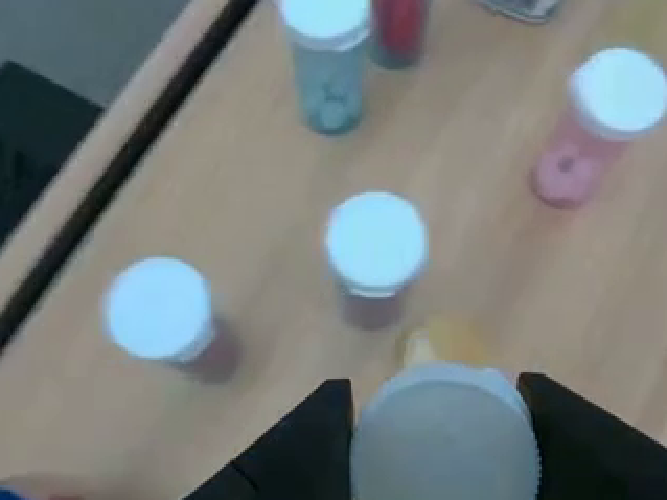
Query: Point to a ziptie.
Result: I can't find the ziptie in this picture.
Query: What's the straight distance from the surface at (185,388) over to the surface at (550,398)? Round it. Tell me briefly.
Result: Just about 15 centimeters.
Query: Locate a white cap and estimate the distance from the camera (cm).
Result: (444,463), 9 centimeters
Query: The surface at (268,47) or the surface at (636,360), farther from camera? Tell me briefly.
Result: I'd go with the surface at (268,47).
